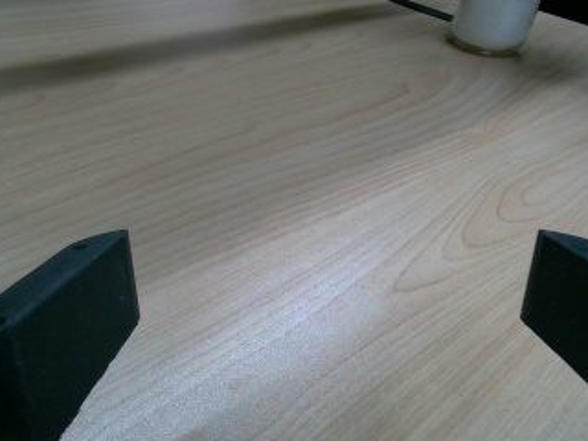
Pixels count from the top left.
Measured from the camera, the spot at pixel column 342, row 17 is 22.1 inches away.
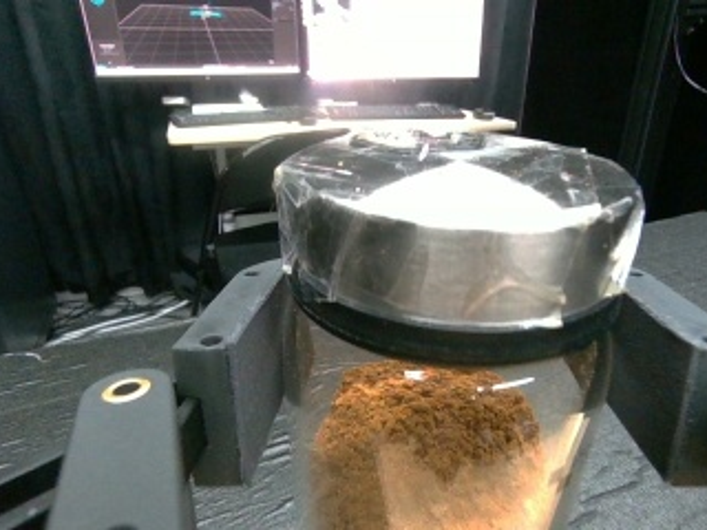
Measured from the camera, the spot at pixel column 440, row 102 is 80.9 inches away.
